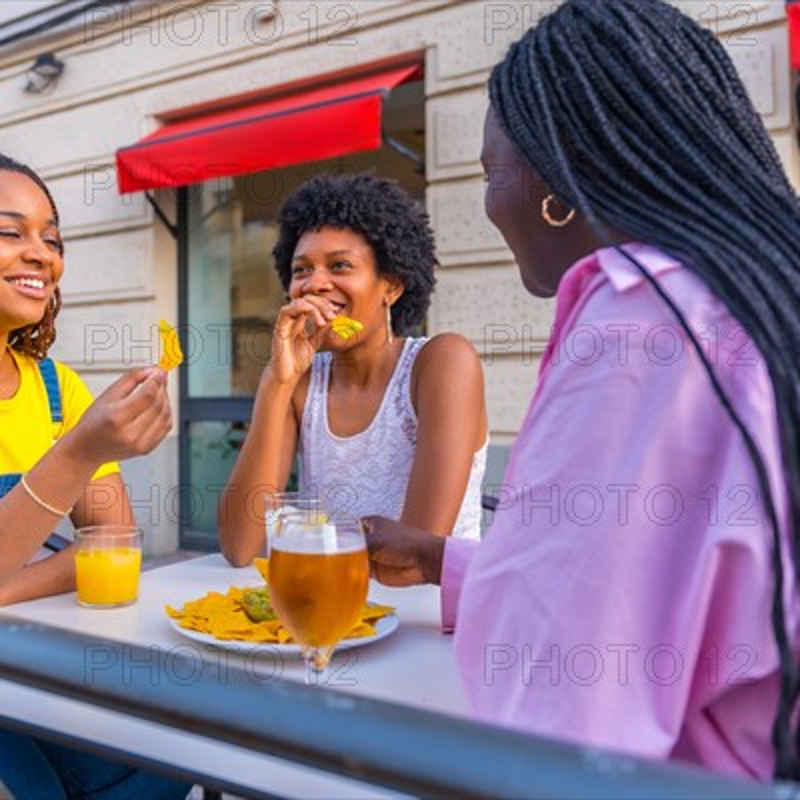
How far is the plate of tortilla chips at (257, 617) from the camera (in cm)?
135.5
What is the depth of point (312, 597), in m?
1.136
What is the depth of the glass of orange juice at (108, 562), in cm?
155.5
